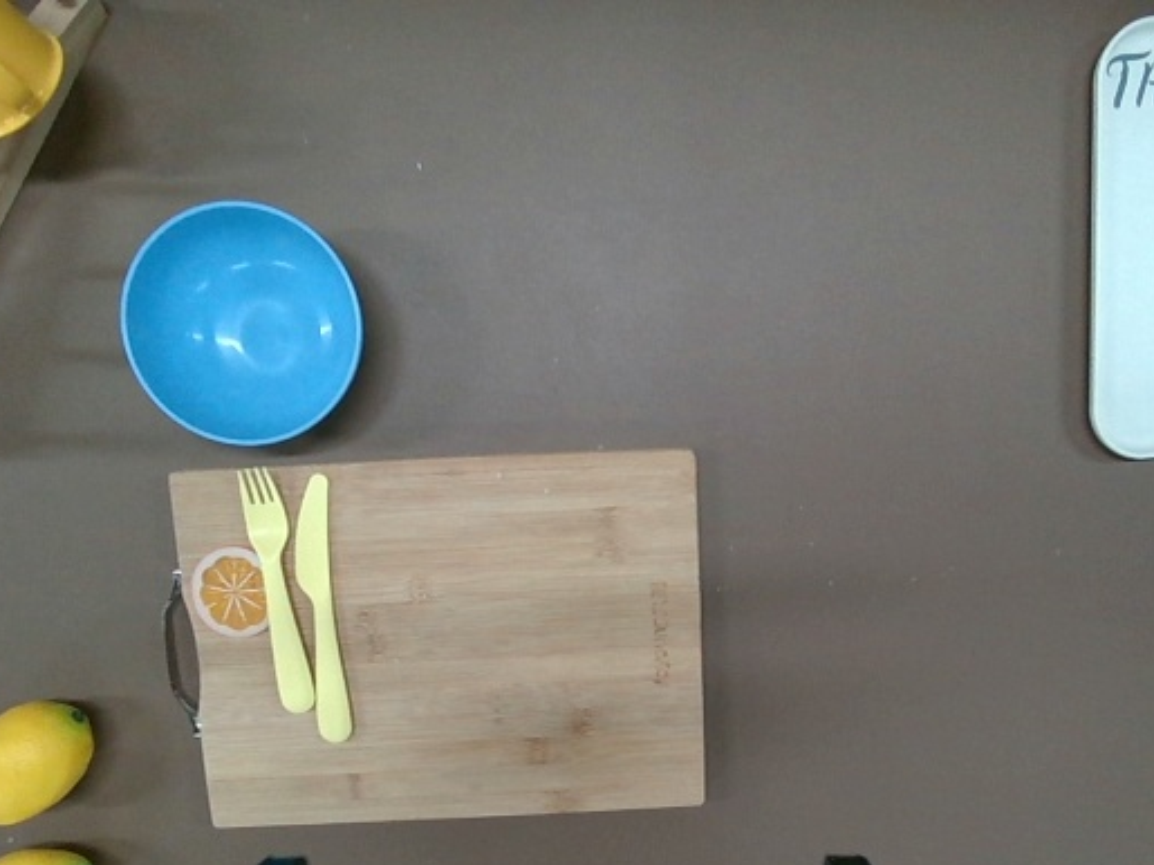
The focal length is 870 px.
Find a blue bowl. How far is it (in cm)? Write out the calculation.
Location: (240, 319)
Edges: (242, 202), (242, 444)
Size in the image = 444 - 202 = 242 px
Actual size ≈ 13.6 cm
Distance = focal length · actual size / size in the image = 870 · 13.6 / 242 = 48.9 cm
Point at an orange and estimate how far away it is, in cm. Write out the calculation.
Location: (229, 599)
Edges: (229, 547), (229, 635)
Size in the image = 635 - 547 = 88 px
Actual size ≈ 5.6 cm
Distance = focal length · actual size / size in the image = 870 · 5.6 / 88 = 55.4 cm
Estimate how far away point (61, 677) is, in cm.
56.8
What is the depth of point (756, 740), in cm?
58.9
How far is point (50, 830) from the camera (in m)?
0.58
